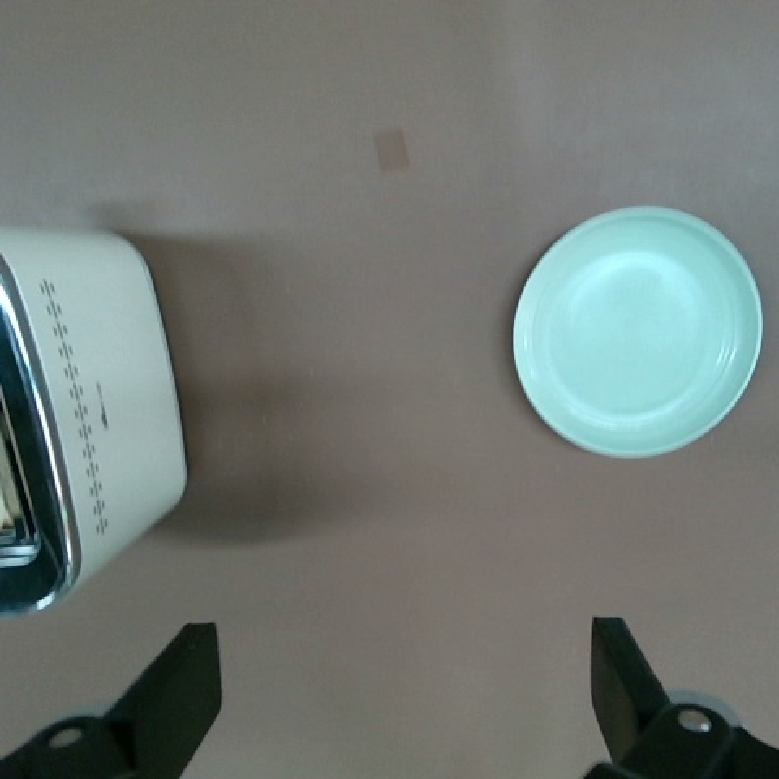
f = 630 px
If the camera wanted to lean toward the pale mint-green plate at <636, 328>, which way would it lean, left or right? Right.
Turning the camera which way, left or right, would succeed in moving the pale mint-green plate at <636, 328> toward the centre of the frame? Right.
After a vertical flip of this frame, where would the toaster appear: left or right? Left.
